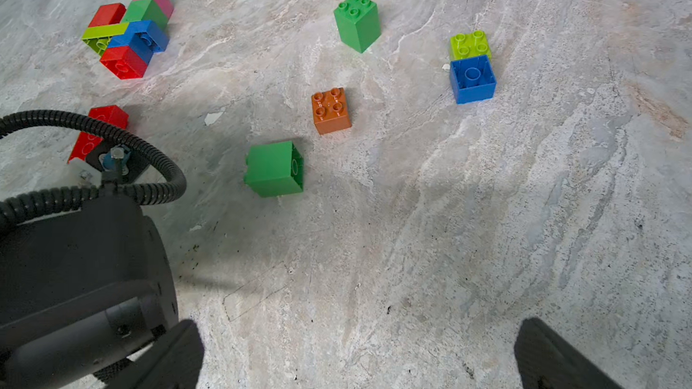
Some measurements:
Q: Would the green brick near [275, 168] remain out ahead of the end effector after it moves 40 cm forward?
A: no
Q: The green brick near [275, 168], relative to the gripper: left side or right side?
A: left
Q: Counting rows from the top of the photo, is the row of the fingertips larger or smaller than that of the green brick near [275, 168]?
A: larger
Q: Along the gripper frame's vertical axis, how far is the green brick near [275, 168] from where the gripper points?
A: 4.2 cm down
